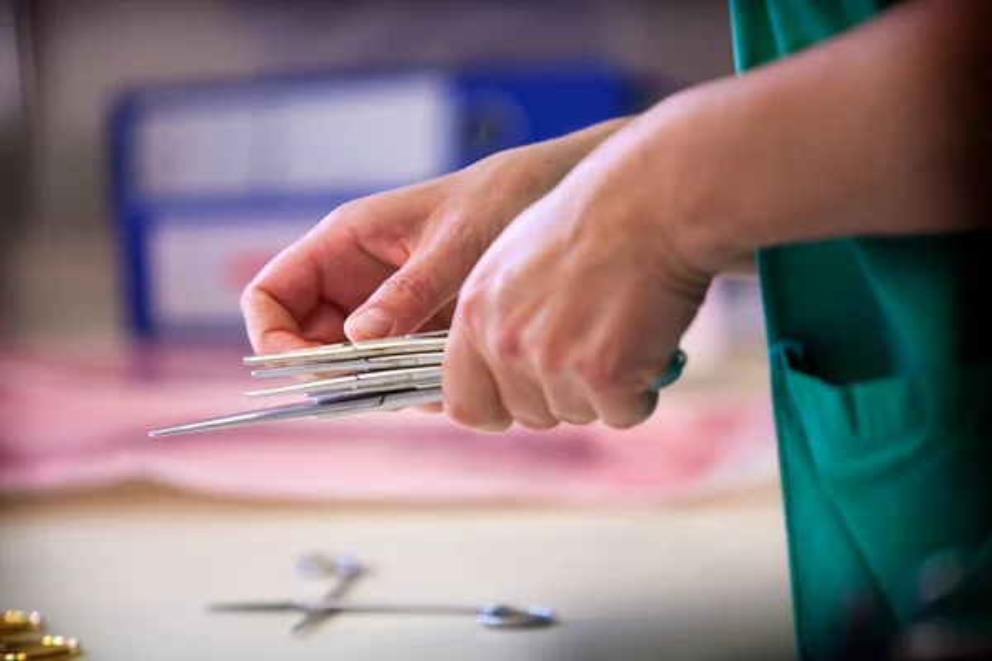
the surgical forceps at [352, 380] major axis length	200 millimeters
